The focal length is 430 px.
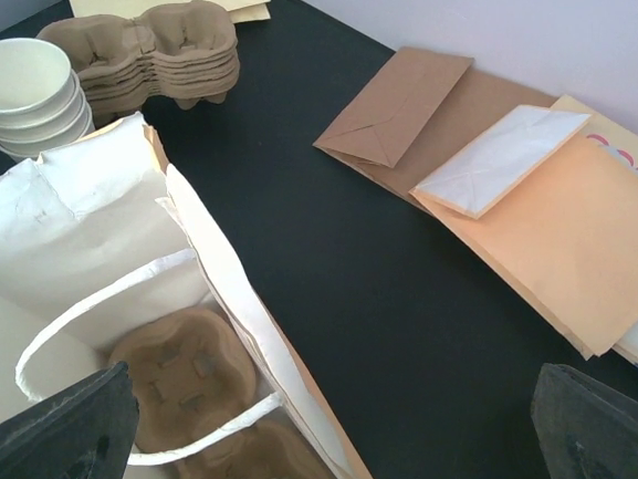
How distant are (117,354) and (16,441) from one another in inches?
11.92

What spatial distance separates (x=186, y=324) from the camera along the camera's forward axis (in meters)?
0.369

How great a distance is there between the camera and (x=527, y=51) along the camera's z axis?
574 mm

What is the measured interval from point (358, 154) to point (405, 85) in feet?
0.495

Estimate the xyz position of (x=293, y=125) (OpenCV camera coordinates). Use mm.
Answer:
(-34, -152, 576)

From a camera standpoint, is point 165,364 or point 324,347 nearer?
point 165,364

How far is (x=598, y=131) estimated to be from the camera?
550mm

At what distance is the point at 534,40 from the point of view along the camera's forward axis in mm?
560

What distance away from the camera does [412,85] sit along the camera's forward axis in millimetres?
598

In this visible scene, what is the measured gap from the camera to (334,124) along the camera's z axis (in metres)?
0.576

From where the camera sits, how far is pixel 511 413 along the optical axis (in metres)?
0.423

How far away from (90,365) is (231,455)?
0.425 ft

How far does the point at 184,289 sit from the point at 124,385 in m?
0.271

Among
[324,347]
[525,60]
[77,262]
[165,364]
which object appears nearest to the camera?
[77,262]

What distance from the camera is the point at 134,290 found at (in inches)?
12.43

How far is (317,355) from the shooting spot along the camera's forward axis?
43.2cm

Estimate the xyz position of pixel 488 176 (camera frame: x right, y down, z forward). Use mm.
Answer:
(191, -71, 486)

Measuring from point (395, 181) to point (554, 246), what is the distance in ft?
0.637

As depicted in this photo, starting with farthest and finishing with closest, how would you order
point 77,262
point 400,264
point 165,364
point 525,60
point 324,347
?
1. point 525,60
2. point 400,264
3. point 324,347
4. point 165,364
5. point 77,262

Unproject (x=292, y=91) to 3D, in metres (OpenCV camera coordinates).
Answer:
(-0.037, -0.208, 0.608)

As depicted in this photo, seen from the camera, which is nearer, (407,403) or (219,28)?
(407,403)

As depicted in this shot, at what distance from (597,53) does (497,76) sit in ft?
0.421

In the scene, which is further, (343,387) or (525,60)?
(525,60)
